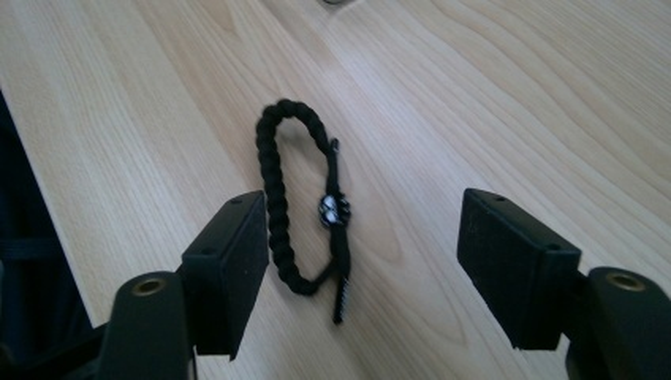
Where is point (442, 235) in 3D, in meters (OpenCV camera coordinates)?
(0.047, 0.020, 0.150)

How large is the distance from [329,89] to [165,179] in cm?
9.3

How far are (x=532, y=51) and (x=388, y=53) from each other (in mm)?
79

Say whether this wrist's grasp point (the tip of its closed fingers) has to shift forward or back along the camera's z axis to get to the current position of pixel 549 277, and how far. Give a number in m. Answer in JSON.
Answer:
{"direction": "back", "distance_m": 0.044}

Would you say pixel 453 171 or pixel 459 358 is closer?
pixel 459 358

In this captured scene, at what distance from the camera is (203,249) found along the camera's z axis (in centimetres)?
6.9

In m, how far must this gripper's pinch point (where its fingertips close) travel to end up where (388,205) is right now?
0.046

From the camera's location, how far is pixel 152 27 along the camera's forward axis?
0.198m

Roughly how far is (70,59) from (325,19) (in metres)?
0.144

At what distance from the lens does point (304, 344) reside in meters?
0.135

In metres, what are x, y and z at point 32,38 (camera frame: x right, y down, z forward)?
(-0.172, -0.086, 0.195)

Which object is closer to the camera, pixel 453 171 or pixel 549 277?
pixel 549 277

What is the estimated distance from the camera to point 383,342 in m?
0.135

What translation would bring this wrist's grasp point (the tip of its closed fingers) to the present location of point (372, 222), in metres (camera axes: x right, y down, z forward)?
(0.008, 0.008, 0.040)

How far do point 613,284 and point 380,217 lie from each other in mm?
95

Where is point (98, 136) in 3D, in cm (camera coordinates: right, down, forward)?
(-11.8, -2.6, 17.1)

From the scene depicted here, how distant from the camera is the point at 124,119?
6.87 inches

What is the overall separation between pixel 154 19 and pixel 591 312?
23.9 centimetres

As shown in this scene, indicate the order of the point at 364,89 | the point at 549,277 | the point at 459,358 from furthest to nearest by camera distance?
the point at 364,89 → the point at 459,358 → the point at 549,277

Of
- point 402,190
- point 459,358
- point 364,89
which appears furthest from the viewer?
point 364,89

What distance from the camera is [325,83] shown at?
0.181 metres

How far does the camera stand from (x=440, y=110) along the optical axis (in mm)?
174

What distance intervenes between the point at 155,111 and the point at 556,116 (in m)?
0.203

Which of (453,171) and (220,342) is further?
(453,171)

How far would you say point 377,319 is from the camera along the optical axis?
0.138 m

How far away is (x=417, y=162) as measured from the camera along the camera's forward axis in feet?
0.536

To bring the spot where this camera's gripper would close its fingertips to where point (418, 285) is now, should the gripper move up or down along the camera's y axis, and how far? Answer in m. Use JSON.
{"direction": "down", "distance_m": 0.033}
